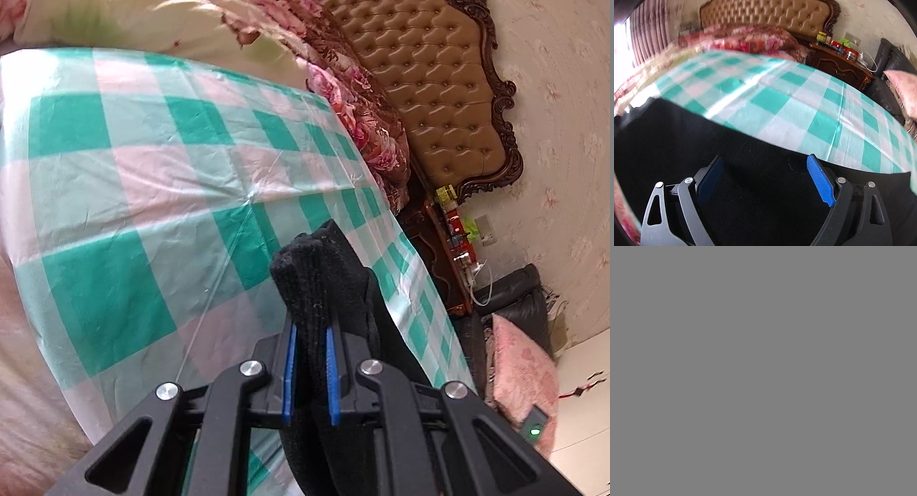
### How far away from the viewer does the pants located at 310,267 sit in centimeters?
10.8 cm

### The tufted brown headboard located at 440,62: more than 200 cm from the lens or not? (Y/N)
N

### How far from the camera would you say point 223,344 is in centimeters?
16.2 cm

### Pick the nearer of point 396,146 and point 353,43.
point 396,146

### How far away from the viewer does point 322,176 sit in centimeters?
37.0 cm

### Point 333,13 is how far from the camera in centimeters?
128.4 cm

